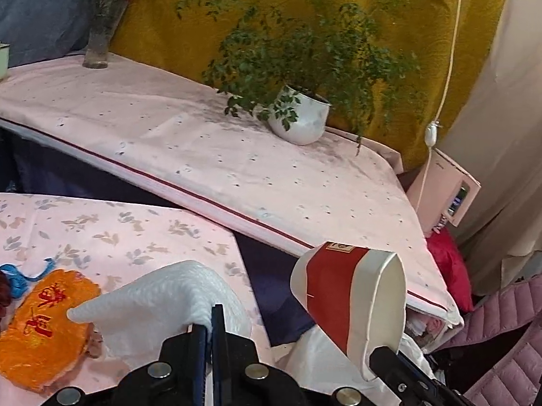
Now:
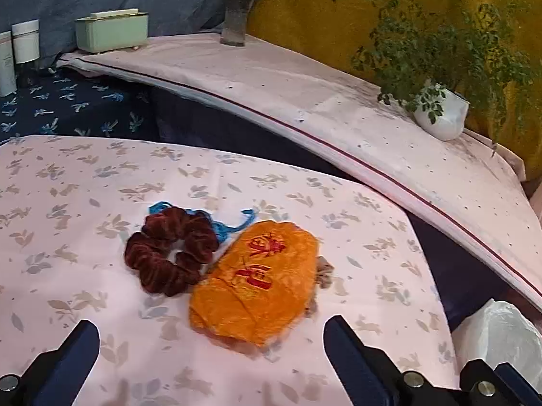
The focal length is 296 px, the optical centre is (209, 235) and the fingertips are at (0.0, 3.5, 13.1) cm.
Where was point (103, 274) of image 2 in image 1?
out of view
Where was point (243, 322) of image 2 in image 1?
[24, 369]
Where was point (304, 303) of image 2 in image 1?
[82, 348]
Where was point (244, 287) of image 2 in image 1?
[34, 335]
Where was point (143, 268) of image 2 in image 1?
out of view
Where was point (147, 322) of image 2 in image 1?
out of view
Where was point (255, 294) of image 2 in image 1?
[42, 341]
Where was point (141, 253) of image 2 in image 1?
out of view
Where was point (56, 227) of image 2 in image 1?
out of view
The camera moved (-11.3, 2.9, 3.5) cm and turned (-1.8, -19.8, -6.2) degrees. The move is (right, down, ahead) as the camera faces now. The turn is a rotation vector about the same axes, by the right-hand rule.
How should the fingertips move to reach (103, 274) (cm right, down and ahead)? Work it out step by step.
Same point in image 1: out of view, so can't triangulate
Estimated depth: about 24.5 cm
Right of the camera: about -9.2 cm
Down from the camera: about 3.4 cm
From the fingertips = (right, down, depth) - fingertips = (-9.2, 3.4, 24.5) - (0.0, 3.5, 13.1) = (-9.2, -0.1, 11.4) cm
Between the fingers? no
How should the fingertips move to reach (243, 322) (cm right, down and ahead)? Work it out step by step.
Same point in image 1: (24, 369)
Lens distortion: too large to triangulate
Estimated depth: about 20.0 cm
Right of the camera: about 2.4 cm
Down from the camera: about 6.1 cm
From the fingertips = (right, down, depth) - fingertips = (2.4, 6.1, 20.0) - (0.0, 3.5, 13.1) = (2.4, 2.6, 6.9) cm
Between the fingers? no
